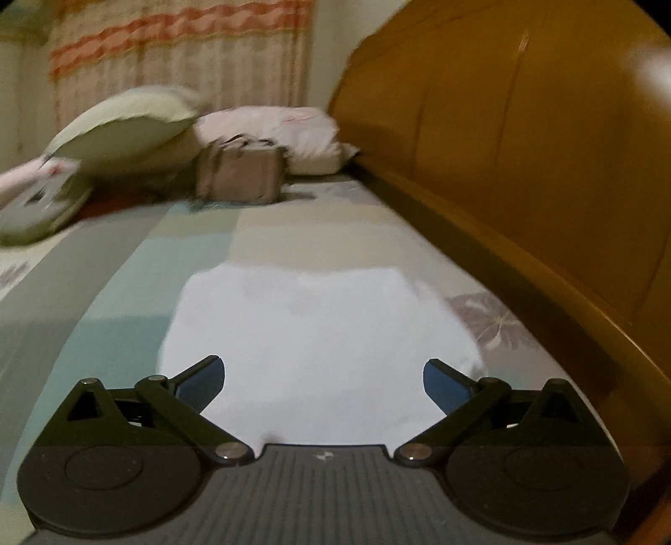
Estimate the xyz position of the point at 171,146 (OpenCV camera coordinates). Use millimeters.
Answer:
(-408, -372, 696)

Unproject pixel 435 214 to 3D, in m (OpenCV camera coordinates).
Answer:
(0.179, -0.117, 0.472)

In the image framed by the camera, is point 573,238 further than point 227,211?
No

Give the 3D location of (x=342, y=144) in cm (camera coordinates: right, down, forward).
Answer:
(5.5, -44.2, 89.6)

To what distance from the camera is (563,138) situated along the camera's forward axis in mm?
222

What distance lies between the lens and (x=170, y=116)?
0.570m

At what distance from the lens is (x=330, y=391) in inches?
8.68

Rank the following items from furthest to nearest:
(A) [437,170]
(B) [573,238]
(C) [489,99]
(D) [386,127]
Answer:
1. (D) [386,127]
2. (A) [437,170]
3. (C) [489,99]
4. (B) [573,238]

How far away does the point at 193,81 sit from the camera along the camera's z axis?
6.121 feet

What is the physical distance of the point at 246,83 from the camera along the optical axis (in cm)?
196.6

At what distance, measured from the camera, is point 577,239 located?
218mm

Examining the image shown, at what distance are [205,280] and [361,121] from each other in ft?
2.816

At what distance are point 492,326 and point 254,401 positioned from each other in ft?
0.798

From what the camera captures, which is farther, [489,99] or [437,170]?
[437,170]

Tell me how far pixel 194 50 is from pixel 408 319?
2.607 metres

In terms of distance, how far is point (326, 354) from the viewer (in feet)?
0.813

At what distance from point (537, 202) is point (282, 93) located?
7.638 feet

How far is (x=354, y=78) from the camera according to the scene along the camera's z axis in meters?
1.097

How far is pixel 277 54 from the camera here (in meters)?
1.888

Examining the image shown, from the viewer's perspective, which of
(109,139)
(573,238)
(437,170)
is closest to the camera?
(573,238)

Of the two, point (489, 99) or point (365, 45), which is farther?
point (365, 45)

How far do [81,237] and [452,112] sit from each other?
76.1 cm

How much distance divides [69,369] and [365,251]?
1.319 feet
